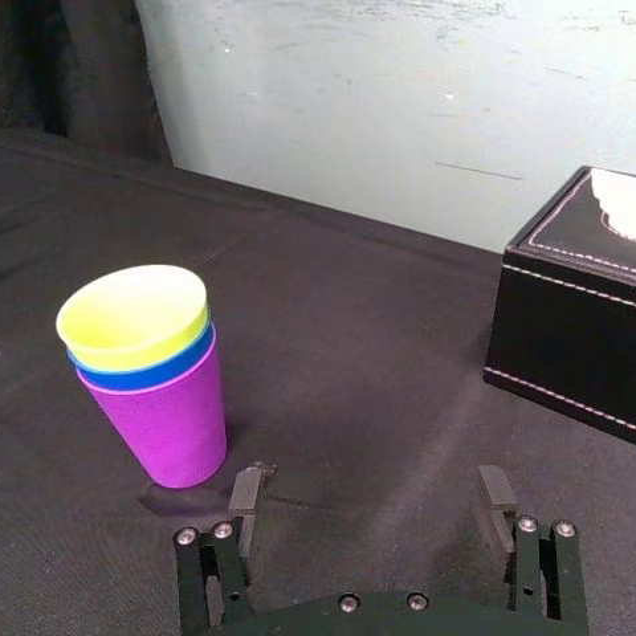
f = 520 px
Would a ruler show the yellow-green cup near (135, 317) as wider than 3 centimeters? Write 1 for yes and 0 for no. 1
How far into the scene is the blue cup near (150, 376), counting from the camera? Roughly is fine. About 21 centimeters.
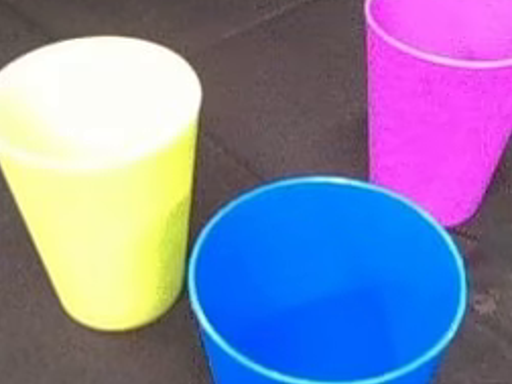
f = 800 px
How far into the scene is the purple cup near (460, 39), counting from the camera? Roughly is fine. About 31 centimeters.
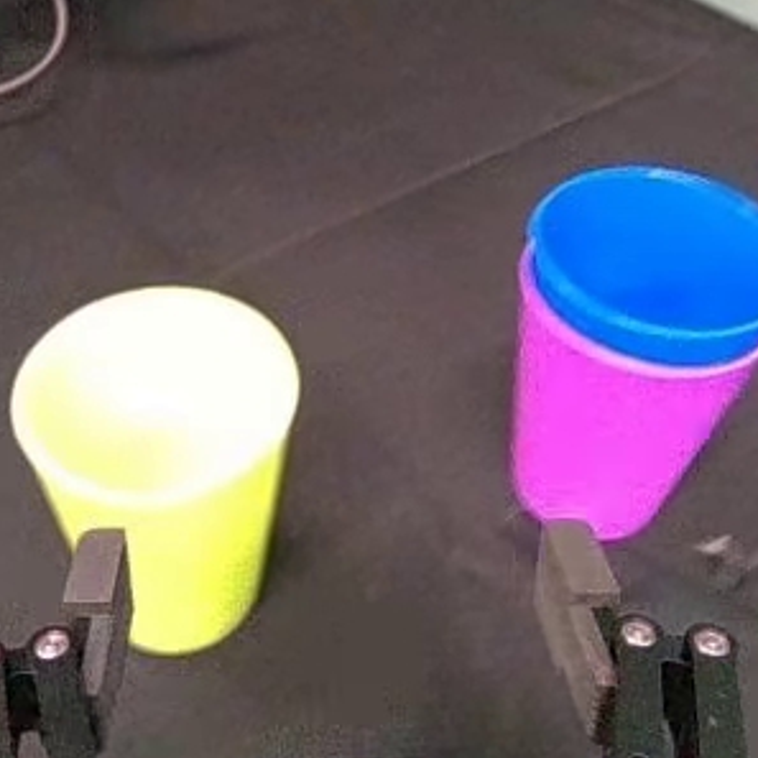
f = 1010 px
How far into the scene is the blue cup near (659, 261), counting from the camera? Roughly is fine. About 28 centimeters.
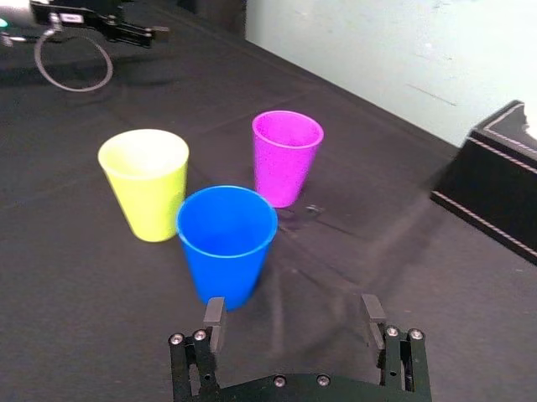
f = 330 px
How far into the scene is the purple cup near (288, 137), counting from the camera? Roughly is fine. About 34 centimeters.
